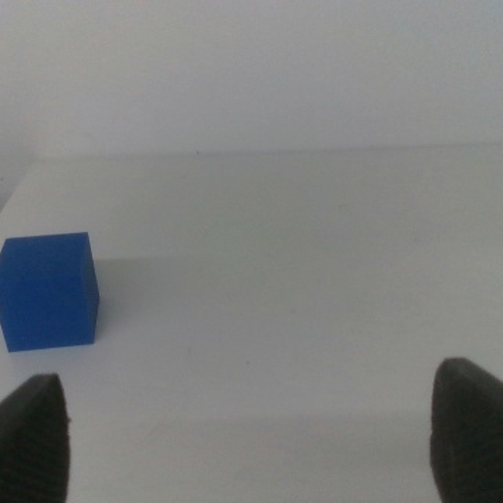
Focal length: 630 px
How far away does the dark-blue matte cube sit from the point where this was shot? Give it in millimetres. Somewhere near 365mm.
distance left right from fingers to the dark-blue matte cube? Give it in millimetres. It comes to 112mm left.
